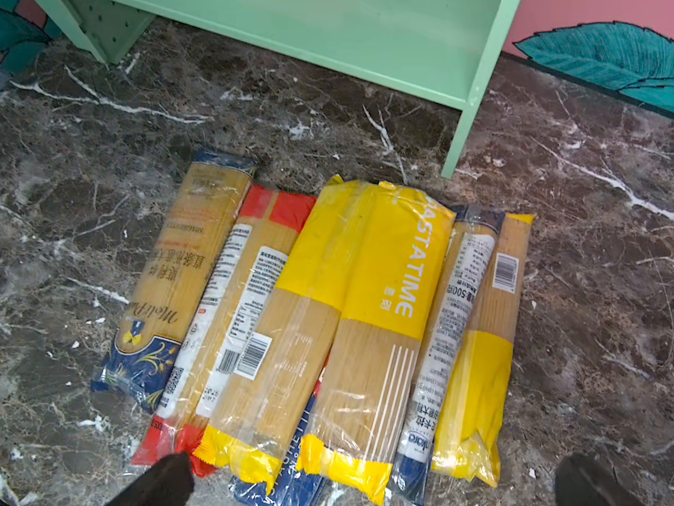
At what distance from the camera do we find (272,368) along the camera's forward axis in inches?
13.36

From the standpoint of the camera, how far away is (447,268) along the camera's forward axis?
358 mm

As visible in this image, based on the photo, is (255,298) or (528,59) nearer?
(255,298)

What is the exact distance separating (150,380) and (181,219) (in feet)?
0.518

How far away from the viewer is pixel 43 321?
0.423 meters

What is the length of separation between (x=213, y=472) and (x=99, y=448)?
0.384 feet

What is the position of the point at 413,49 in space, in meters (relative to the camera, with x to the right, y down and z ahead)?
(0.078, -0.190, 0.367)

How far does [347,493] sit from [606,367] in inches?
11.36

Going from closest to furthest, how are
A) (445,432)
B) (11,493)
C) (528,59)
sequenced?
1. (445,432)
2. (11,493)
3. (528,59)

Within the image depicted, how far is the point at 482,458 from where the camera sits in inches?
12.02

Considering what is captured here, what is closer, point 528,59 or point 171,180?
point 171,180

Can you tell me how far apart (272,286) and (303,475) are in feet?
0.546

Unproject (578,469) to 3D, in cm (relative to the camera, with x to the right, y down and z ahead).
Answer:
(5.2, 4.3, 7.3)

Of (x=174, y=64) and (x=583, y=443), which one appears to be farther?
(x=174, y=64)

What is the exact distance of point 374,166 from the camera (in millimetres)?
469

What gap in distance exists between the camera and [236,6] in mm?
403

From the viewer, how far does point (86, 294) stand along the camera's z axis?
430mm

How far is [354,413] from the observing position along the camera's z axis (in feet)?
0.980

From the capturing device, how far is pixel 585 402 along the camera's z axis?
1.138 ft

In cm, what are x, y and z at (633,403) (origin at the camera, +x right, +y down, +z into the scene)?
(30.1, 14.2, 34.2)

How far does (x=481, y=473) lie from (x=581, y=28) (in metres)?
0.542

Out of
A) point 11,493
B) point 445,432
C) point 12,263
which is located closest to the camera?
point 445,432

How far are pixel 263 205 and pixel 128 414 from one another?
23.6 centimetres
